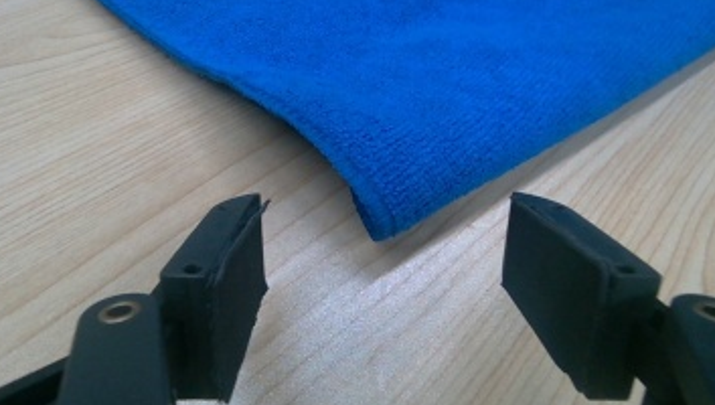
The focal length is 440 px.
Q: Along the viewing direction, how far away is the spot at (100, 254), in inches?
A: 5.0 in
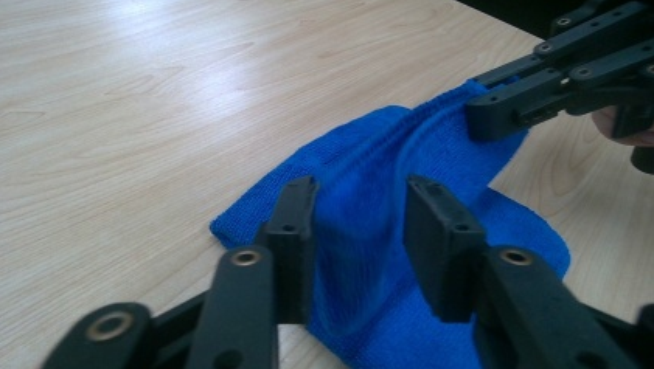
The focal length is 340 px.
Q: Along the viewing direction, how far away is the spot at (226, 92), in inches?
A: 10.2 in
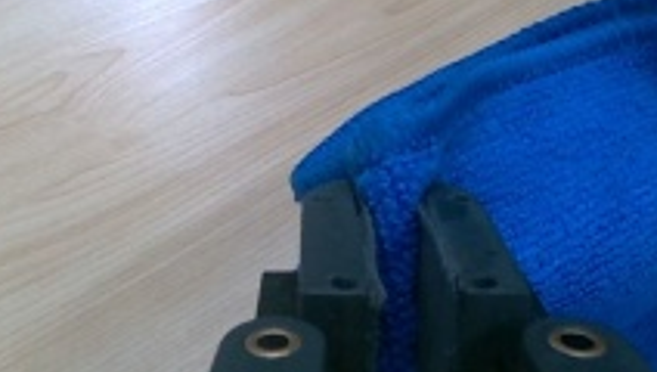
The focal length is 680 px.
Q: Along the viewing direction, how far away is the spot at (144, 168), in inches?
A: 9.2 in
